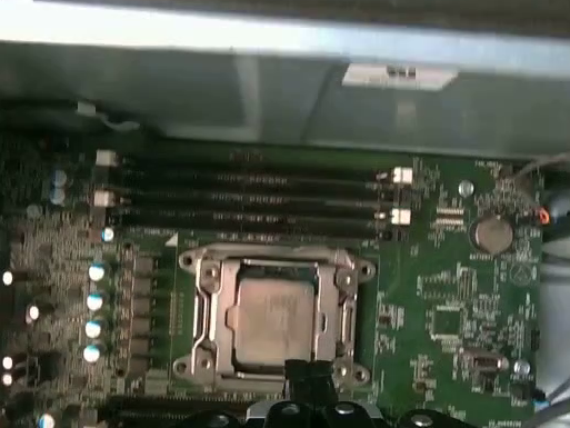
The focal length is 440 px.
The distance between the lens and the pale grey square cpu at x=275, y=321 is 8.8 inches.
The camera is separated from the silvery cpu cover at x=346, y=311 by 8.9 inches.
From the viewpoint of this photo, the point at x=458, y=329 is 9.3 inches away.
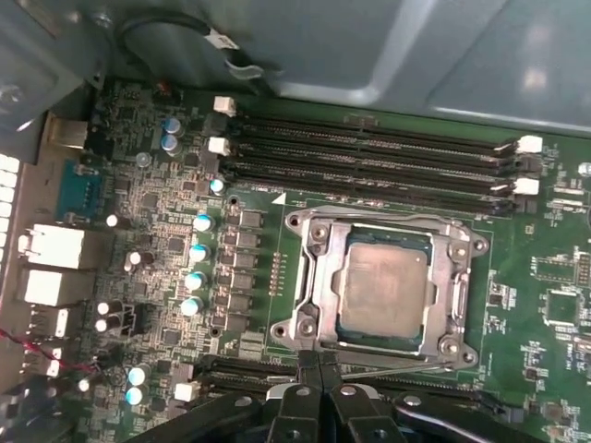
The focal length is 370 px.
The distance between the lens and the cpu cover at x=316, y=278 is 7.0 inches.
The camera is separated from the point at x=548, y=88 by 6.0 inches.
From the viewpoint of this photo, the point at x=184, y=417 is 3.7 inches away.
